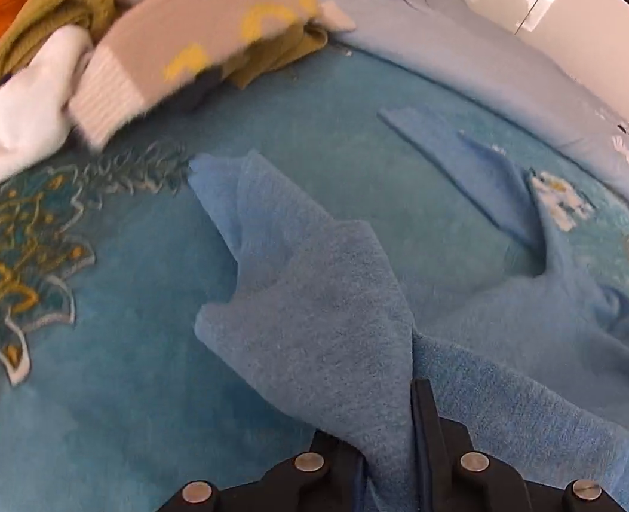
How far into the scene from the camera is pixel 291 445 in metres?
0.154

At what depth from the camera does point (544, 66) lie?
90.5 cm

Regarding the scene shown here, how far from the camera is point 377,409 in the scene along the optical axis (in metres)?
0.089

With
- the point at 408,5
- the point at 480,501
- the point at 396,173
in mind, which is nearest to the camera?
the point at 480,501

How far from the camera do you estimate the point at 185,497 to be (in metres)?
0.063

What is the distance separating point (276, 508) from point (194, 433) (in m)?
0.105

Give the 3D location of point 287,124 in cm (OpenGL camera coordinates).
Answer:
(-2.9, 12.3, -33.0)

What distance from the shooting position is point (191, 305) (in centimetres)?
18.9

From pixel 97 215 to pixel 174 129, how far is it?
0.110 meters

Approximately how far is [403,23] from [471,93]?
17.8 centimetres

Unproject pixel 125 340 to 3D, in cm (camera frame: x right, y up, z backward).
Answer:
(-9.8, -3.9, -16.7)

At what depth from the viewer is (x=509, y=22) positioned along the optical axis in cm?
131.1

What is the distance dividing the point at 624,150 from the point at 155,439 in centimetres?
85.8

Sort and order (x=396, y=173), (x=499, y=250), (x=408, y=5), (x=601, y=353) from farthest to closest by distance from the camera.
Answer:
(x=408, y=5)
(x=396, y=173)
(x=499, y=250)
(x=601, y=353)

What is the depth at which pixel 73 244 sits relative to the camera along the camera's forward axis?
0.631 feet

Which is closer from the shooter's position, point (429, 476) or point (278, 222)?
point (429, 476)

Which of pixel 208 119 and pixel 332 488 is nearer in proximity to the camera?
pixel 332 488

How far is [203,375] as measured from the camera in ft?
0.546

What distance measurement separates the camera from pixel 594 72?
1.262 meters

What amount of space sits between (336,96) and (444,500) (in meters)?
0.410

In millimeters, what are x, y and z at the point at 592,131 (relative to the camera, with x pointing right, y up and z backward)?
(494, 251, -507)

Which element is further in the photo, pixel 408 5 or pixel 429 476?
pixel 408 5

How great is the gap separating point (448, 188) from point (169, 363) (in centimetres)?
28.7
